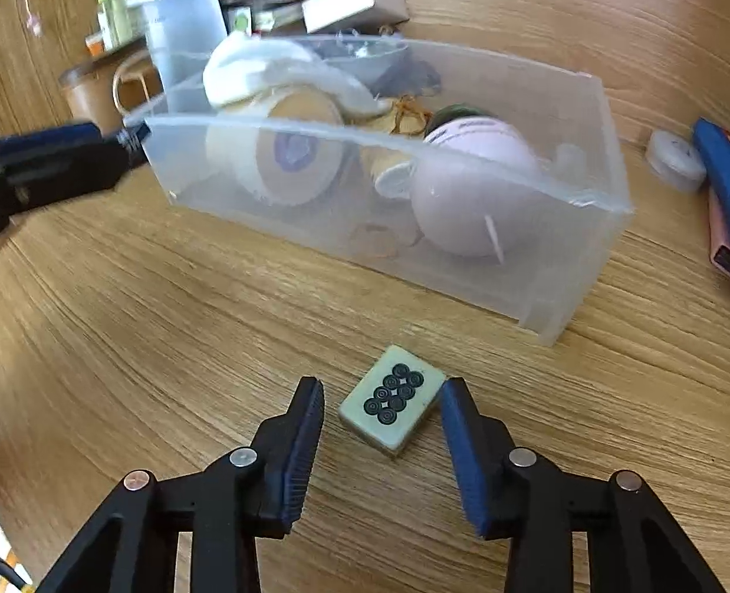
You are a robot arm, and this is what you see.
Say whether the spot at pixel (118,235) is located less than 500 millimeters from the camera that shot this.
yes
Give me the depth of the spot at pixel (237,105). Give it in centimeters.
Close to 16.6 centimeters.
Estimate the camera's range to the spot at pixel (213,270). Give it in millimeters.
185 millimeters, roughly.
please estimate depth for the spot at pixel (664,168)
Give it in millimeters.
It's about 219 millimeters away.
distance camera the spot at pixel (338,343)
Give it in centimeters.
15.4 centimeters from the camera.
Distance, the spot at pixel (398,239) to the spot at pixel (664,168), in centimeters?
Roughly 26.5 centimeters in a straight line.
